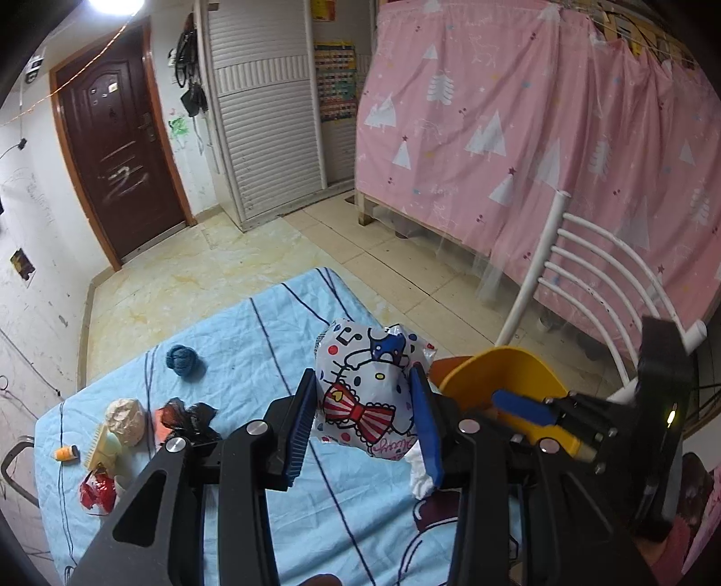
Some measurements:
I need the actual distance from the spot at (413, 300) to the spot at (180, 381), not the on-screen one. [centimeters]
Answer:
Approximately 119.5 cm
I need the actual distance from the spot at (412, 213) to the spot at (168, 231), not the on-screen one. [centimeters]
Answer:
Approximately 205.3 cm
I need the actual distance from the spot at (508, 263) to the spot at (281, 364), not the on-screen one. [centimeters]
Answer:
Approximately 111.6 cm
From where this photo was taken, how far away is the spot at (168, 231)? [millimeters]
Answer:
Approximately 1936 mm
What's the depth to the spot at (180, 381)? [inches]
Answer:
Approximately 9.8 in
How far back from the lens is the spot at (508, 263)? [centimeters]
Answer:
Approximately 108.0 cm
